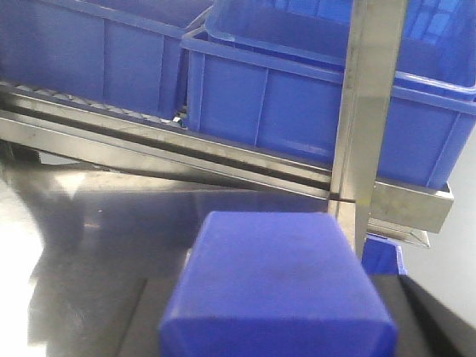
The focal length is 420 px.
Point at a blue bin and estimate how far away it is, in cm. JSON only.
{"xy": [108, 51], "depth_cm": 71.3}
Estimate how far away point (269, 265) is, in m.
0.092
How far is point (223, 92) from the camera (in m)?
0.665
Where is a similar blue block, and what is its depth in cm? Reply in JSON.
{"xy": [277, 321], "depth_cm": 7.4}
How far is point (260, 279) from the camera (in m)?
0.087
